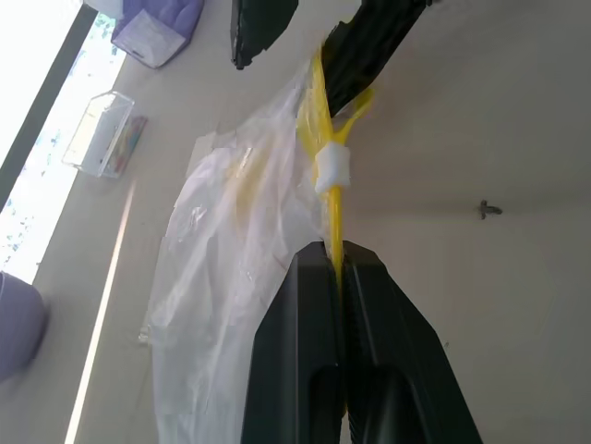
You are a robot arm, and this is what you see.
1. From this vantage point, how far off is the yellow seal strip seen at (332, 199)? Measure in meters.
0.088 meters
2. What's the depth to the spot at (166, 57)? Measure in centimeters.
46.0 centimeters
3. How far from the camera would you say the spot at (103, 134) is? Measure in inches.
17.7 inches
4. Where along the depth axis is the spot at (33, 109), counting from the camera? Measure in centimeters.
70.5 centimeters
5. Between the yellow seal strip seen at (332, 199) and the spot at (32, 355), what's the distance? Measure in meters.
0.465 meters
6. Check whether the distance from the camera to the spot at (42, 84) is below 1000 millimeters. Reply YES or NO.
YES
